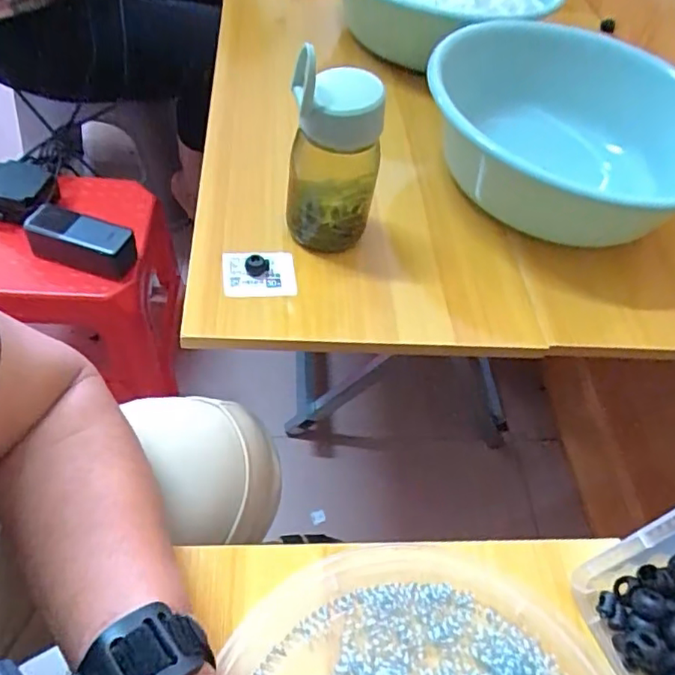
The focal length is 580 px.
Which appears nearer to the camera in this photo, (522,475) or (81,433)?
(81,433)

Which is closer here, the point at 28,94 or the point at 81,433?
the point at 81,433

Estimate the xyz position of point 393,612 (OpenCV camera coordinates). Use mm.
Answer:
(32, 156, 327)

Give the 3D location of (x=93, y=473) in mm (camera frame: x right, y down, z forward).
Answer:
(-125, 69, 294)

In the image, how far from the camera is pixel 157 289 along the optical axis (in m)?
1.037

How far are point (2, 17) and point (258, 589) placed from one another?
2.657 feet

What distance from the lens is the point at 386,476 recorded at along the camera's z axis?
0.985m

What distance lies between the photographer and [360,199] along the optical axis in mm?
473

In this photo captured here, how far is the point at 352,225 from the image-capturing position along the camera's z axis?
1.603 ft

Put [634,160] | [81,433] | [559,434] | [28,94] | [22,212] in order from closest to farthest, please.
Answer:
1. [81,433]
2. [634,160]
3. [22,212]
4. [28,94]
5. [559,434]

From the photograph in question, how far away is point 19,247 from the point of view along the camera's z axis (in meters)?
0.738

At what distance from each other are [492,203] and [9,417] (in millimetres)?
473

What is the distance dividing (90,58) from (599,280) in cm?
75.2

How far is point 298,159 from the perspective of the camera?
1.554 ft

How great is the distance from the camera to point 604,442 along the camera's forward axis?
0.956 metres

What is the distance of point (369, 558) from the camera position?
1.123 ft

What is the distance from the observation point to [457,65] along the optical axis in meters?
0.625

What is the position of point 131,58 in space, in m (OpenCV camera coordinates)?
(-0.286, -0.387, 0.800)

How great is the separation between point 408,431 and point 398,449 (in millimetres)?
38

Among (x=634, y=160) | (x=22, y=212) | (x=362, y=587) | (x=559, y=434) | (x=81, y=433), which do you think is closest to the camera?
(x=81, y=433)

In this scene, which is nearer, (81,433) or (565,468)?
(81,433)

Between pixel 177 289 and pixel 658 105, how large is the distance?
0.767 m

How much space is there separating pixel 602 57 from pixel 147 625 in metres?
0.650
